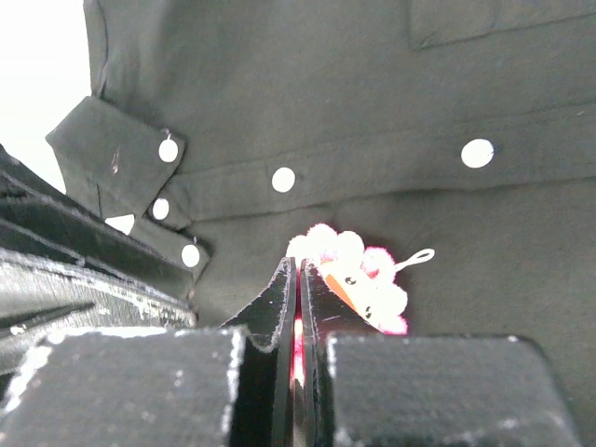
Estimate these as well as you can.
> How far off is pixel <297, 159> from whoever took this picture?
It's about 183 mm away.
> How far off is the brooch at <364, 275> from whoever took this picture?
It's about 163 mm away.
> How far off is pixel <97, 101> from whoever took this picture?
It's about 224 mm away.
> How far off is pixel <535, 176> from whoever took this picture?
It's about 148 mm away.
